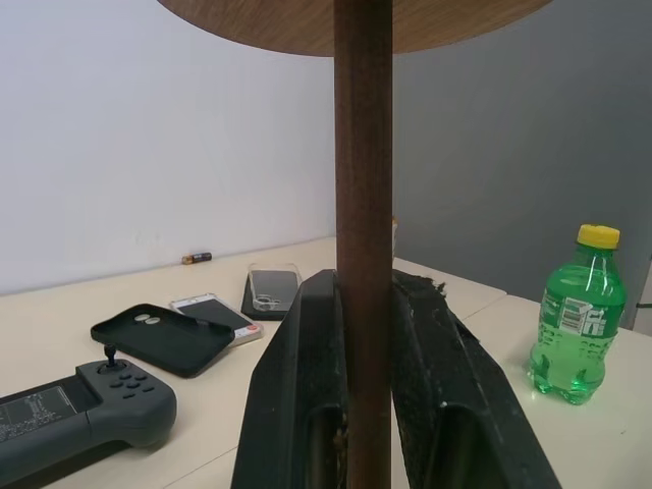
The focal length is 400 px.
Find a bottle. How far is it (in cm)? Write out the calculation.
Location: (583, 305)
Edge pixels: (557, 393), (604, 226)
Apparent size = √((604 − 557)² + (393 − 226)²) = 173 px
True size ≈ 15.8 cm
Distance = focal length × true size ÷ apparent size = 400 × 15.8 ÷ 173 = 36.5 cm
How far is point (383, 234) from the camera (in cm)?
8.4
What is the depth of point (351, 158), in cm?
8.3
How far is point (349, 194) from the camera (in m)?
0.084
